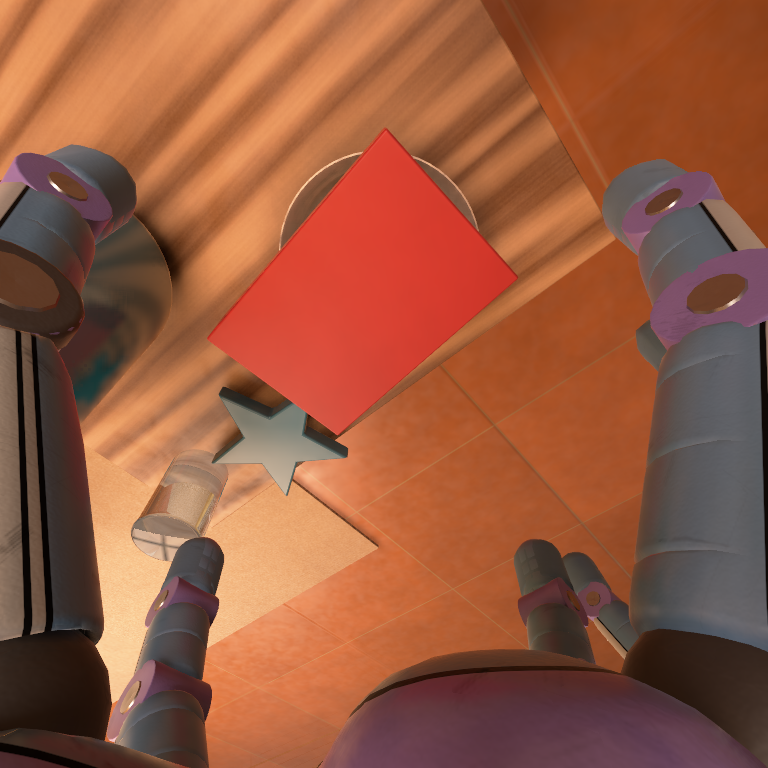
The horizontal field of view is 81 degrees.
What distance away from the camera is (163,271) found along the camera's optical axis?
40.9cm

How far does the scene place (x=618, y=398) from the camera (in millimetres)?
1292

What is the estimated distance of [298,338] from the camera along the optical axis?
0.386m

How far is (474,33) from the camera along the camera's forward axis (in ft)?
1.174

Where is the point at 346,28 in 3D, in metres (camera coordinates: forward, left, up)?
(0.355, 0.029, 0.280)

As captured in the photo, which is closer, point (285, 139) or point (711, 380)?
point (711, 380)

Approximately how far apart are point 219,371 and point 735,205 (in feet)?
3.869

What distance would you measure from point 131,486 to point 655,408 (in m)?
1.621

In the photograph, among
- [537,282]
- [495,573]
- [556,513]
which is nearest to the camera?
[537,282]

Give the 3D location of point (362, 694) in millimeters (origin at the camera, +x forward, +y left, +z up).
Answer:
(2130, 101, -1465)

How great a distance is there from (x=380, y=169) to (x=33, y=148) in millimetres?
318

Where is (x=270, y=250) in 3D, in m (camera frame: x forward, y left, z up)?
(0.443, 0.111, 0.131)

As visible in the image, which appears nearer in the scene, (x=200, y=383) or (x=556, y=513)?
(x=200, y=383)

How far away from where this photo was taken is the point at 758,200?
1022 mm

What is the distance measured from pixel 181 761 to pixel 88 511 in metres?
0.093

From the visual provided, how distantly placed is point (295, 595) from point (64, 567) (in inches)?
73.42

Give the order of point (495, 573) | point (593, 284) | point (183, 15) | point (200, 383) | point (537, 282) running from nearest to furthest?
1. point (183, 15)
2. point (537, 282)
3. point (200, 383)
4. point (593, 284)
5. point (495, 573)

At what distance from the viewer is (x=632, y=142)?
95.9 cm

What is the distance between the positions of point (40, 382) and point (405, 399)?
1.225 m

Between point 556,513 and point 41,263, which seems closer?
point 41,263

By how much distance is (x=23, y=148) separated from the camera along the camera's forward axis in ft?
1.294

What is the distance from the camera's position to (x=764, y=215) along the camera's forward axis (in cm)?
103.9

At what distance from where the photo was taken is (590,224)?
0.434m
